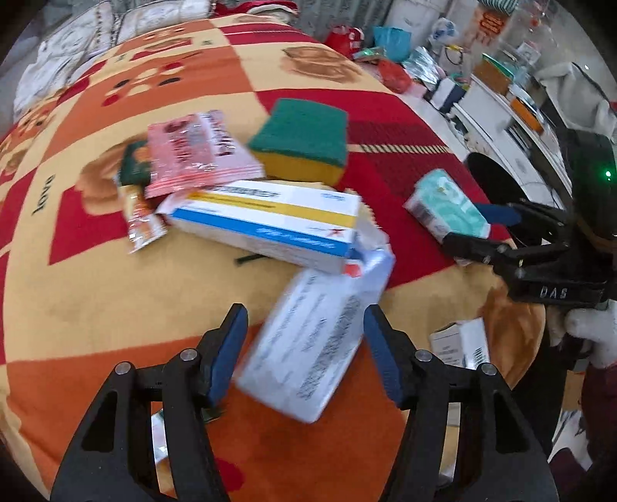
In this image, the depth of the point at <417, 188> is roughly 0.173 m.
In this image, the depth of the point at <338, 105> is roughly 0.251 m.
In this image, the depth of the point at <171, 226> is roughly 0.149 m.
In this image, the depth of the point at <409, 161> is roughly 0.223 m.
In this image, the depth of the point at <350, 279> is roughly 0.132 m.
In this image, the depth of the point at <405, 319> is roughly 0.146 m.
